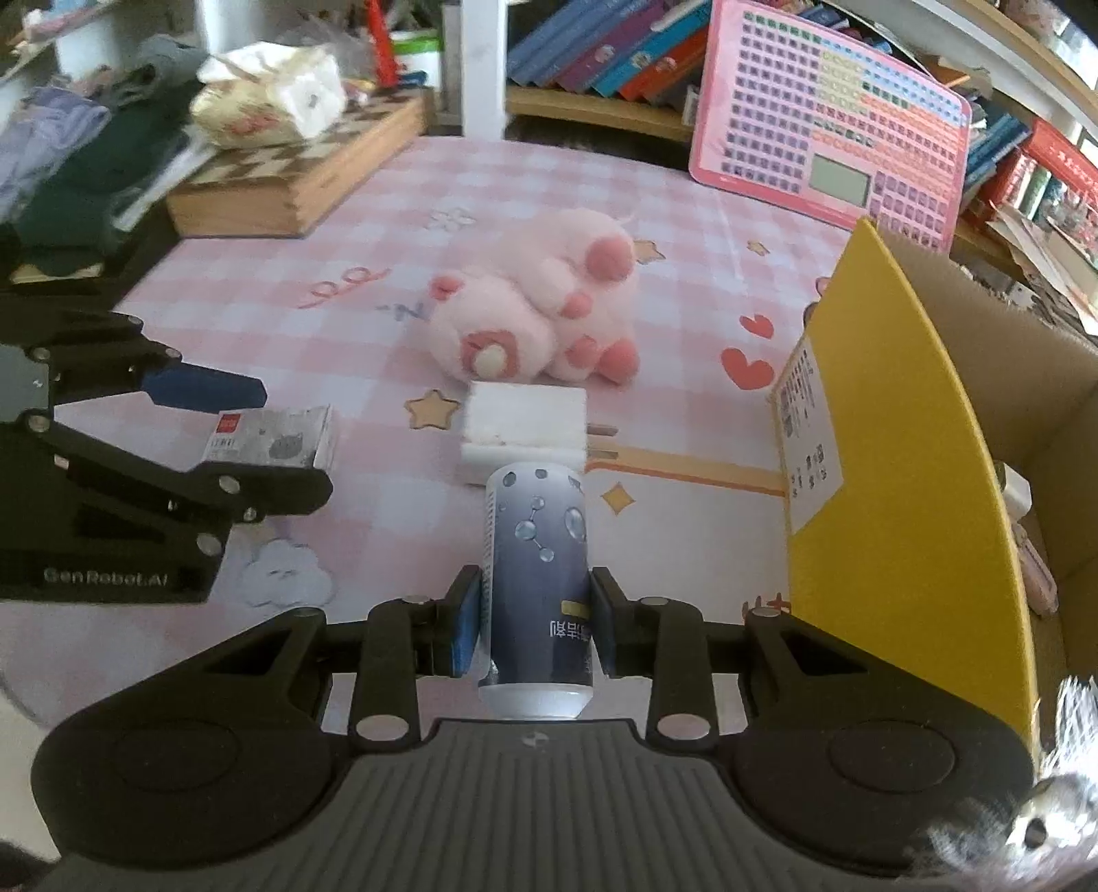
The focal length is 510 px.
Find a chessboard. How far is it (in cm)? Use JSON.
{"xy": [276, 190], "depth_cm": 30.5}
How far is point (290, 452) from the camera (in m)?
0.172
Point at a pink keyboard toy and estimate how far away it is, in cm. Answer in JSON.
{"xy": [814, 122], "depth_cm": 36.7}
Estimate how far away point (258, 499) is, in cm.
13.9
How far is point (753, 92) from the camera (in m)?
0.367
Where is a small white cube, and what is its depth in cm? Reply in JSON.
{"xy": [512, 423], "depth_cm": 20.9}
